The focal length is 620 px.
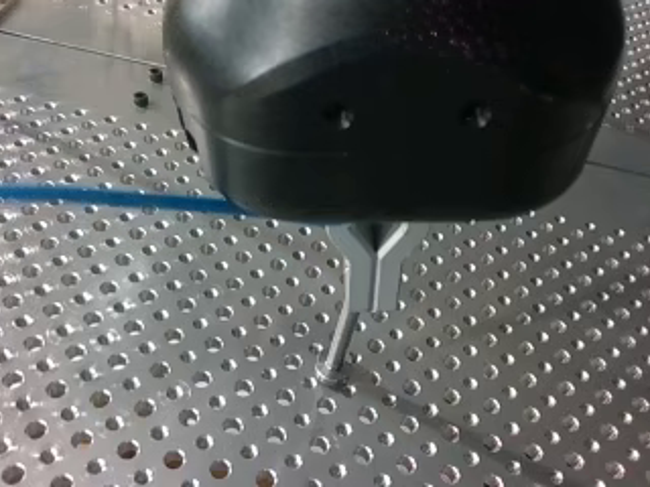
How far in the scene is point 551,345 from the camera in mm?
332

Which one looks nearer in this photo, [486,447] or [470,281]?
[486,447]

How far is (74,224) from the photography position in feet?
1.118

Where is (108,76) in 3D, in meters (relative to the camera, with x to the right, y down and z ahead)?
(-0.152, -0.117, 0.438)

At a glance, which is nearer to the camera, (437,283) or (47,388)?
(47,388)

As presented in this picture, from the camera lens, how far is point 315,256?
1.146ft

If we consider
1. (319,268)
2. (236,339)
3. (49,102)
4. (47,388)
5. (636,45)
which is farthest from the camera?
(636,45)

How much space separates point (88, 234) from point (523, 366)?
243 millimetres

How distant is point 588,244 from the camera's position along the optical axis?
1.288ft

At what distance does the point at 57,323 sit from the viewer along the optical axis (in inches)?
11.68

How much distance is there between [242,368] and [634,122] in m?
0.384

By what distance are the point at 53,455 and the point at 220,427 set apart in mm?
69

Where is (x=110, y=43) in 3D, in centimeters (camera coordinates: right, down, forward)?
(-15.9, -14.9, 46.5)

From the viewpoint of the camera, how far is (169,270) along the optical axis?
32.8 centimetres

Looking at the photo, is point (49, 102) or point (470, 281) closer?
point (470, 281)

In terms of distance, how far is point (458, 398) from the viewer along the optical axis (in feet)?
0.992

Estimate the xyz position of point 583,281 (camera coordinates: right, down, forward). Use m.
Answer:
(0.156, 0.023, 0.374)

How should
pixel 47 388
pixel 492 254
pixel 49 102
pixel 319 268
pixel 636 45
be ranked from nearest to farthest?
pixel 47 388
pixel 319 268
pixel 492 254
pixel 49 102
pixel 636 45

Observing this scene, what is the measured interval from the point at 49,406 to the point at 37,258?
0.088m

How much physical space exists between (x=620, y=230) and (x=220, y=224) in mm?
260

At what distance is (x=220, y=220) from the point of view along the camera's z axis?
35.9cm

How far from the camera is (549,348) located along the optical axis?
0.331 m

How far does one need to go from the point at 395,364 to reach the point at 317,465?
6.9 cm
